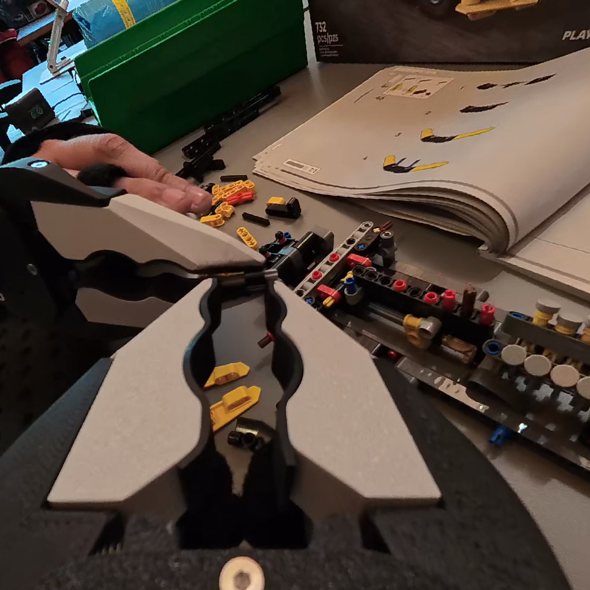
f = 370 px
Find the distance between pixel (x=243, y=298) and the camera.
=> Roughly 15.4cm
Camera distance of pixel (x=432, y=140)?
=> Roughly 31.0cm
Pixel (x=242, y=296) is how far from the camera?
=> Roughly 15.3cm
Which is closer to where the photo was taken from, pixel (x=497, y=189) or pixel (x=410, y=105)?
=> Pixel (x=497, y=189)
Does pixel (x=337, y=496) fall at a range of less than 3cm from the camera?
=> No
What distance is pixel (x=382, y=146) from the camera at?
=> Roughly 34.3cm
